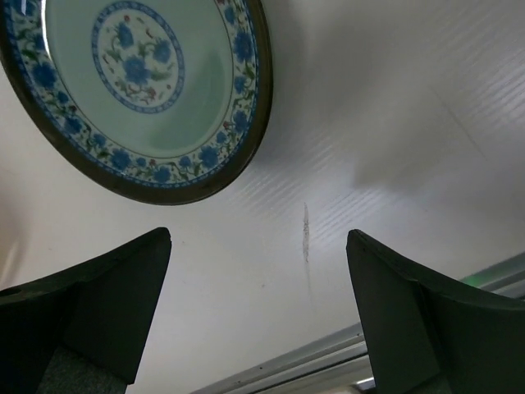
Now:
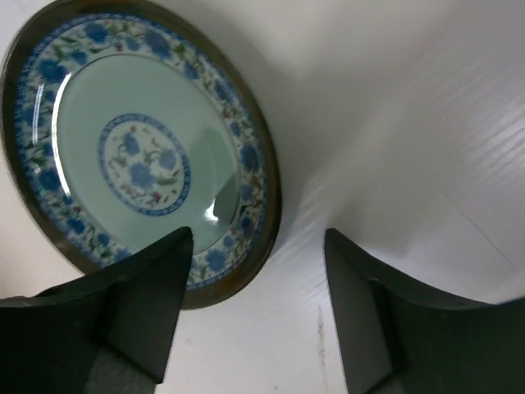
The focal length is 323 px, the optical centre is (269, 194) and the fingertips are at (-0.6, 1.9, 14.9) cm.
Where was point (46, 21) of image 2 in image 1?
out of view
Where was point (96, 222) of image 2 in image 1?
[91, 123]
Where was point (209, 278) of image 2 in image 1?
[202, 174]
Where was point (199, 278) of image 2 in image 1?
[193, 175]
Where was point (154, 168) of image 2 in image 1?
[149, 62]
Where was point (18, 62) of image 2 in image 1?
out of view
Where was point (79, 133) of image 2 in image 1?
[70, 23]
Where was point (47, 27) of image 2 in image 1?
out of view
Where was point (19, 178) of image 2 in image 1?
[12, 70]
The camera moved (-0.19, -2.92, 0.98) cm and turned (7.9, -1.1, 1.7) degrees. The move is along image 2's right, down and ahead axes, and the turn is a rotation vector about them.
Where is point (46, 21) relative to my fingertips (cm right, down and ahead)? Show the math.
Same point in image 1: out of view, so can't triangulate
Depth by eye ≈ 13.5 cm
Right of the camera ≈ -9.5 cm
Down from the camera ≈ -7.3 cm
From the fingertips = (right, down, depth) - fingertips = (-9.5, -7.3, 13.5) - (-0.6, 1.9, 14.9) = (-8.9, -9.2, -1.4) cm
Between the fingers? no
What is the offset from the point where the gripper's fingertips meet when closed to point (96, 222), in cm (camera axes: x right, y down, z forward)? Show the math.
Same point in image 1: (91, 123)
Lens distortion: small
With the camera's turn undone = (91, 123) rotated by (-7.9, 1.1, -1.7) degrees = (101, 174)
Disparity in y = 174 - 222 = -48 px
Pixels from centre = 174 - 194 = -20 px
Depth = (focal length * move down - pixels from centre * move ahead) / disparity = (323 * (-2.92) - (-20) * 0.98) / (-48) = (-943.16 - (-19.6)) / (-48) = -923.56 / (-48) = 19.2 cm
Right of the camera = (x - centre x) * depth / focal length = (96 - 269) * 19.2 / 323 = -10.3 cm
Down from the camera = (y - centre y) * depth / focal length = (222 - 194) * 19.2 / 323 = 1.7 cm
From the fingertips = (right, down, depth) - fingertips = (-10.3, 1.7, 19.2) - (-0.6, 1.9, 14.9) = (-9.7, -0.2, 4.3) cm
Between the fingers? no
